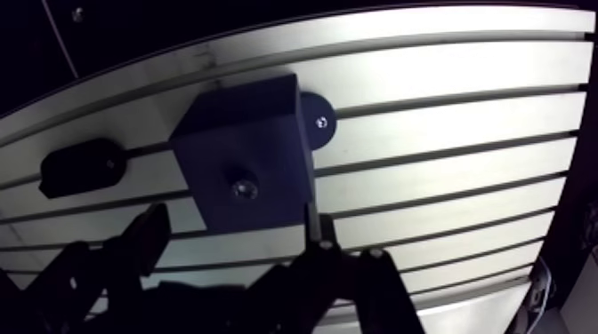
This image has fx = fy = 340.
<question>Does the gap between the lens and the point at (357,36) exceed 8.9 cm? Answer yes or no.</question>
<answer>Yes.</answer>
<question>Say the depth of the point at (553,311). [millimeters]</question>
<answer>Estimated at 2183 mm.</answer>
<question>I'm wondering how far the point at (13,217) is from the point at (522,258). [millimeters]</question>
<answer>The distance is about 660 mm.</answer>
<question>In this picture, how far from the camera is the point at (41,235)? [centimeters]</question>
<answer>It's about 33.6 cm away.</answer>
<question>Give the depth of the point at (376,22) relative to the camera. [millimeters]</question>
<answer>211 mm or so.</answer>
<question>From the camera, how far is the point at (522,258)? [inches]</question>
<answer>About 14.1 in.</answer>
